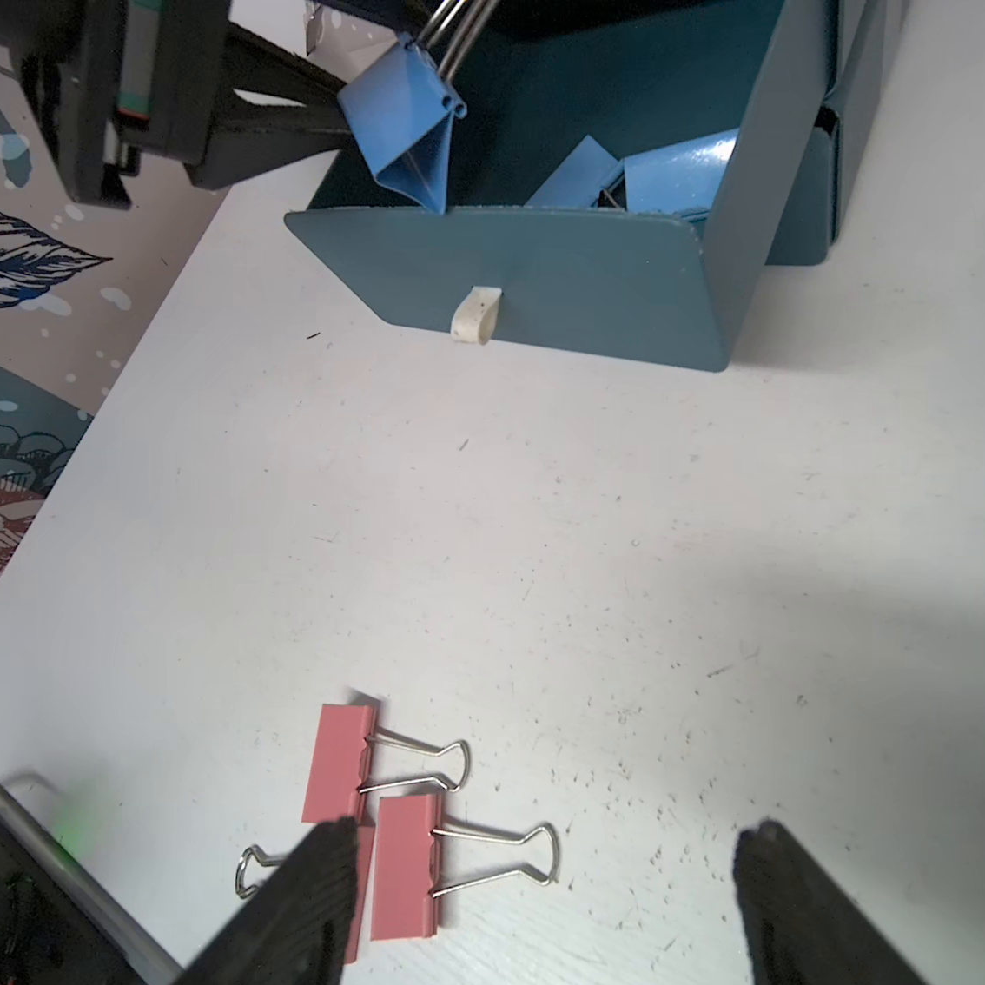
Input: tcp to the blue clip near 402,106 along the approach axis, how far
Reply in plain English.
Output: Approx. 15.6 centimeters.
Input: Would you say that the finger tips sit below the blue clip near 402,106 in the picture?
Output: Yes.
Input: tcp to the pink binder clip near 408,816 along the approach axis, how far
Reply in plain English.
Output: Approx. 11.4 centimeters.
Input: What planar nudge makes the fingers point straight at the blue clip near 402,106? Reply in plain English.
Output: Shift 4.5 centimeters to the left and 11.3 centimeters up.
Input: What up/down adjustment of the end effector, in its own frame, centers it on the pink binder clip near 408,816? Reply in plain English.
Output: The up/down offset of the pink binder clip near 408,816 from the tool axis, in the tool frame, is 14.0 centimeters down.
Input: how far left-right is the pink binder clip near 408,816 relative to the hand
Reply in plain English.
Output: It's 6.0 centimeters to the left.
